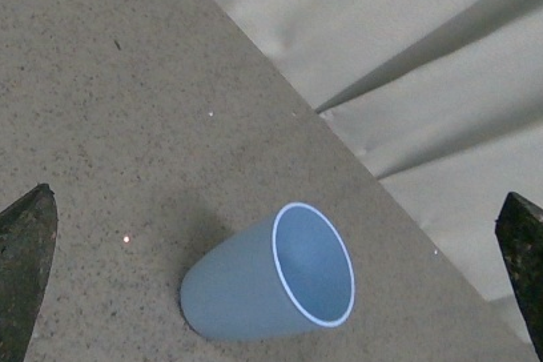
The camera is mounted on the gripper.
The length of the blue cup is about 0.119 m.
The width across the blue cup works out to 0.068 m.
